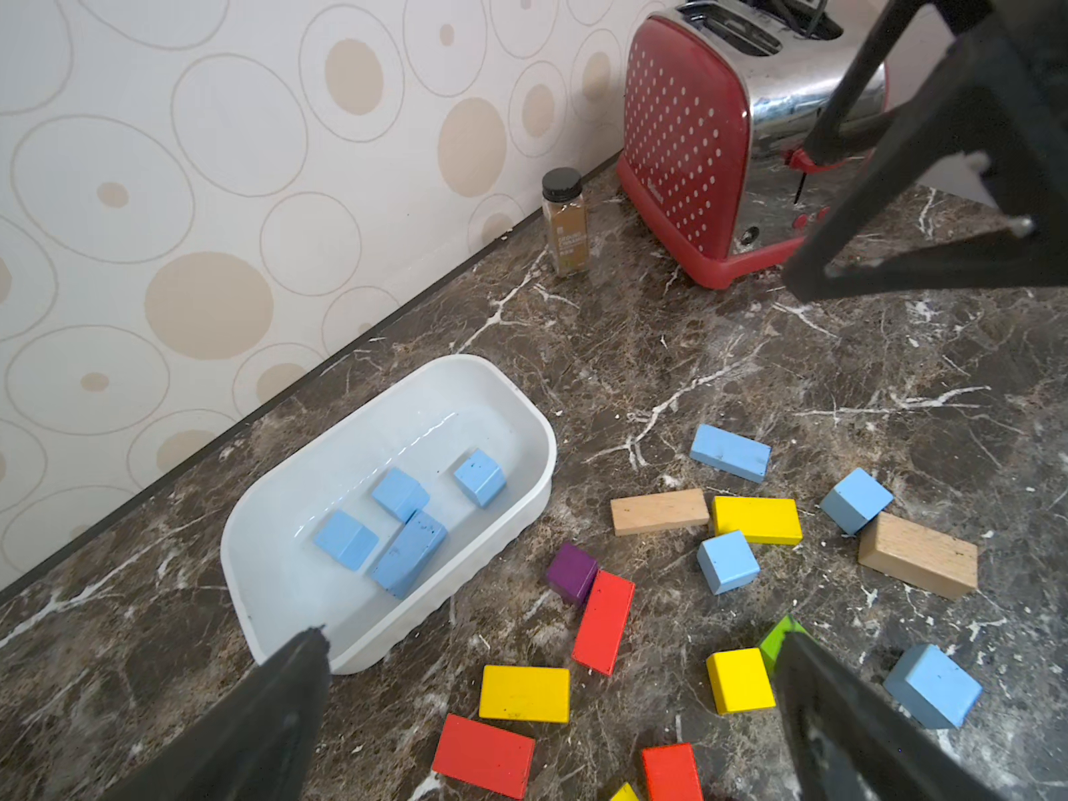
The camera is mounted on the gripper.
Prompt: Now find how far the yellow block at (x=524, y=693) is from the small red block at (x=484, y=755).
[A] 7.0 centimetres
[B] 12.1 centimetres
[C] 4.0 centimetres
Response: C

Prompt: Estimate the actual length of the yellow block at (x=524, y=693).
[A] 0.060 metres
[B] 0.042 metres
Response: A

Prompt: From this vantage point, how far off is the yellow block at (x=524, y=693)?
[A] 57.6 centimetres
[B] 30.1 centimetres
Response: B

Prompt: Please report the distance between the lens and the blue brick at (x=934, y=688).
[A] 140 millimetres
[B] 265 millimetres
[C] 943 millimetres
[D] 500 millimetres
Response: B

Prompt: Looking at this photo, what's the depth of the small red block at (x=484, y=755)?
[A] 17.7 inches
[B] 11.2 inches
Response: B

